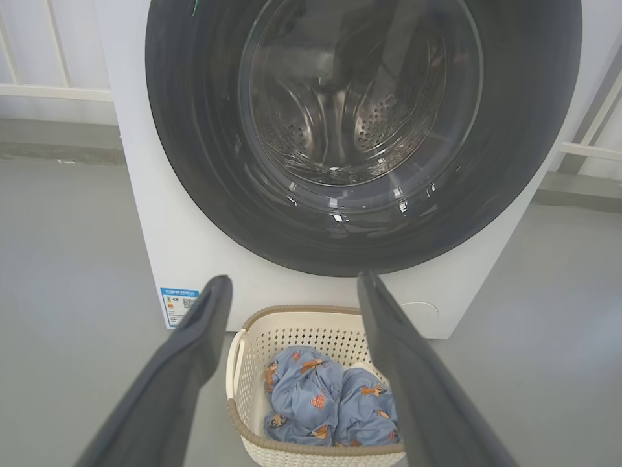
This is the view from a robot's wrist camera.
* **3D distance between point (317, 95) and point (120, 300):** 592 mm
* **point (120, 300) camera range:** 684 mm
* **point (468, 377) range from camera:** 627 mm
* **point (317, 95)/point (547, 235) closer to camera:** Point (317, 95)
